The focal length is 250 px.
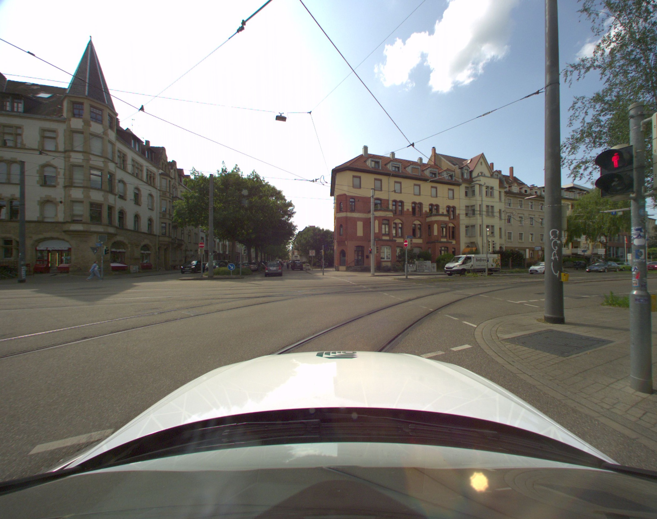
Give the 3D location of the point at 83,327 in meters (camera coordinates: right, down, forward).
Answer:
(-5.76, 1.59, 5.68)

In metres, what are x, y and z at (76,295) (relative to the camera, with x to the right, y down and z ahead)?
(-11.70, 1.69, 11.22)

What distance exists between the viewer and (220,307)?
789 centimetres

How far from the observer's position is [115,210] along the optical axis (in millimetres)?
28646

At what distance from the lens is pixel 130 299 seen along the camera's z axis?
32.1ft

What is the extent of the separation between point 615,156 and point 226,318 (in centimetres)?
750

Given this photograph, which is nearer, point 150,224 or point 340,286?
point 340,286

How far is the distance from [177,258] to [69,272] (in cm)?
1958

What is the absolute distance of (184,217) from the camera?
997 inches

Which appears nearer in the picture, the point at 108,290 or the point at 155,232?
the point at 108,290

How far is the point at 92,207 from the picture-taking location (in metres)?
26.9

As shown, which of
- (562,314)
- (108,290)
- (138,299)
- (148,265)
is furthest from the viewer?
(148,265)

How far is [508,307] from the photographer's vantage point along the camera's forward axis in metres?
7.98

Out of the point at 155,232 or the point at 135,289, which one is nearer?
the point at 135,289

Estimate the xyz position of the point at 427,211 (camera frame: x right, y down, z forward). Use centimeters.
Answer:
(1535, -744, 3976)

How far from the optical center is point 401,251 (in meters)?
36.0

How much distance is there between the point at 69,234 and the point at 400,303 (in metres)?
33.3

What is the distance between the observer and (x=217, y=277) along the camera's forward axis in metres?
22.6

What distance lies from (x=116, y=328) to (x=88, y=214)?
28801 mm

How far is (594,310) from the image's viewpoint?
727 centimetres

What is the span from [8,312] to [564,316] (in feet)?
52.1

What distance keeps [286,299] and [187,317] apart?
12.4 feet

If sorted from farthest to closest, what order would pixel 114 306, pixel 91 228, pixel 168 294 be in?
1. pixel 91 228
2. pixel 168 294
3. pixel 114 306
